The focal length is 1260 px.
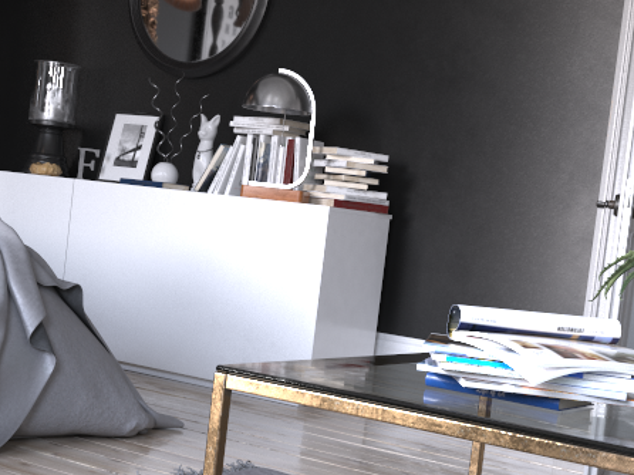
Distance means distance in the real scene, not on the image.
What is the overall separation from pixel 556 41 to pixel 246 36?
64.1 inches

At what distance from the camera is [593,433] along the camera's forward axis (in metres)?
1.78

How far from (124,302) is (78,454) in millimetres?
2072

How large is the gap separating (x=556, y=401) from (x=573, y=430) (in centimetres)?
17

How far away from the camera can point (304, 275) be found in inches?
214

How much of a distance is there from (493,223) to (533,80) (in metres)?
0.66

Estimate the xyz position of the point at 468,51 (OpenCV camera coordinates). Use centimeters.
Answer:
(69, -84, 582)

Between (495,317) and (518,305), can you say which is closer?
(495,317)

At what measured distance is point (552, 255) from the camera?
18.2ft

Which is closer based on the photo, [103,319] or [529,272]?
[529,272]

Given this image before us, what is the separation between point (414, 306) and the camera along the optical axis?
5.89 metres

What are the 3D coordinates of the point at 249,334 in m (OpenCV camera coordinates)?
(-0.30, 0.43, 5.58)

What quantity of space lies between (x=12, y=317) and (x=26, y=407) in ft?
0.96

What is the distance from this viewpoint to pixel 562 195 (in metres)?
5.55

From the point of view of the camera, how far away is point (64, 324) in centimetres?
419

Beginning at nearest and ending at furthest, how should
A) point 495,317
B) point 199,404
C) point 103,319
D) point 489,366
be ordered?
1. point 489,366
2. point 495,317
3. point 199,404
4. point 103,319

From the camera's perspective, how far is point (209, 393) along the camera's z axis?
558 cm

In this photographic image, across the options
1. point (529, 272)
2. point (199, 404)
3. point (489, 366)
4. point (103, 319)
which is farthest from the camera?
point (103, 319)

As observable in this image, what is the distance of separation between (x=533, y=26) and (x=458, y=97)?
46 cm

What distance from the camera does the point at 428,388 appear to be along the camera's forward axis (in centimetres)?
206

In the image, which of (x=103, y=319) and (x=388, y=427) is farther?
(x=103, y=319)

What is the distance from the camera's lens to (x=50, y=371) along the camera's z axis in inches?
157

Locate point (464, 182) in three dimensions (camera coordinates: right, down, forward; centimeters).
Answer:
(67, -25, 579)
